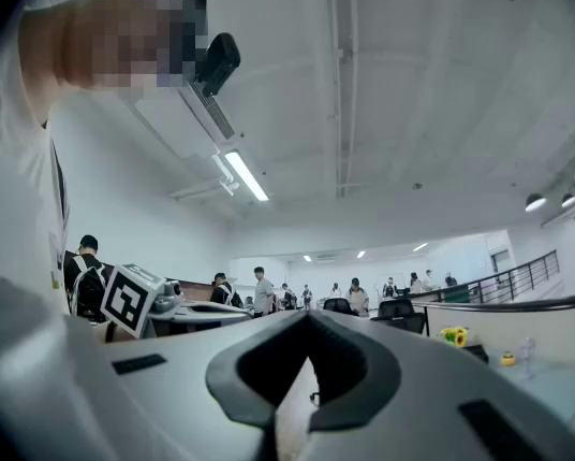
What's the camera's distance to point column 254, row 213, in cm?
417.0 centimetres
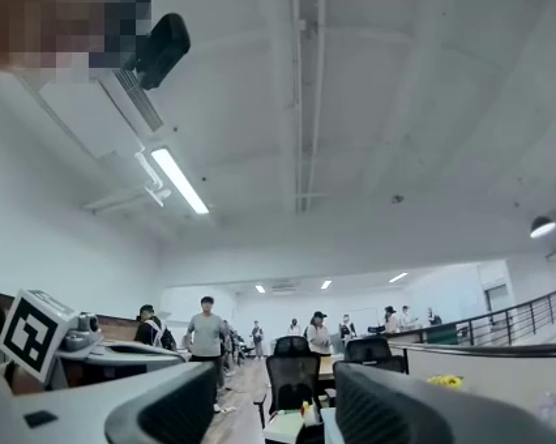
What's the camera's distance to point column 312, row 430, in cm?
95.1 centimetres
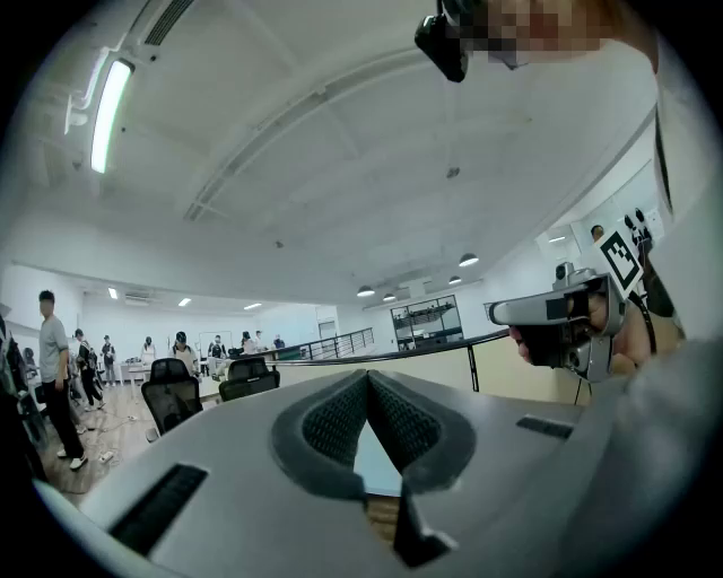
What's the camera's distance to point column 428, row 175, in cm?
267.6 centimetres
